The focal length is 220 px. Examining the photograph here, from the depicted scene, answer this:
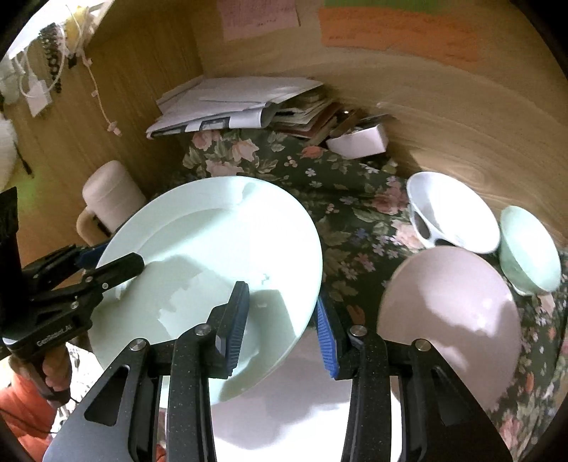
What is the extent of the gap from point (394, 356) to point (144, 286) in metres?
0.168

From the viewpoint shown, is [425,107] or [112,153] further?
[112,153]

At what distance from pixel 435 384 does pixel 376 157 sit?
0.270 metres

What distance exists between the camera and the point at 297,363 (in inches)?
6.77

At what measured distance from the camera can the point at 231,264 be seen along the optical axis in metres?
0.145

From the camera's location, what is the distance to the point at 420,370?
2.05 inches

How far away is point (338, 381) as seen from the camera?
153mm

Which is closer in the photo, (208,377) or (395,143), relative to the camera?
(208,377)

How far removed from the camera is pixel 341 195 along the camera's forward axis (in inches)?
11.54

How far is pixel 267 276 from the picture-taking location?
0.132 meters

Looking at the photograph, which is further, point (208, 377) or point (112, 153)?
point (112, 153)

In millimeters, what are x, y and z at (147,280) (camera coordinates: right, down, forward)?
(-103, 36, 148)

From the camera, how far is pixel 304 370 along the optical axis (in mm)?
167

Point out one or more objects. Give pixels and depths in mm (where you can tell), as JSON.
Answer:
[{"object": "white plate", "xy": [284, 409], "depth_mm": 145}, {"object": "small white box", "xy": [359, 142], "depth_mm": 234}, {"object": "pale green bowl", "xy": [529, 245]}, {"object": "pink plate", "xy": [451, 313], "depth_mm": 155}, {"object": "pale green plate", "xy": [213, 263], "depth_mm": 150}, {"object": "pink lidded mug", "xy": [110, 195], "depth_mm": 229}]

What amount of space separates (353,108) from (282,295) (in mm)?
283

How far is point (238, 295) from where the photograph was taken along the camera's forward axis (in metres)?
0.104

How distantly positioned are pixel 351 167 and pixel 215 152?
0.563 feet

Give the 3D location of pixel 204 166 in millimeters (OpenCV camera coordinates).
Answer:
(-105, -96, 289)
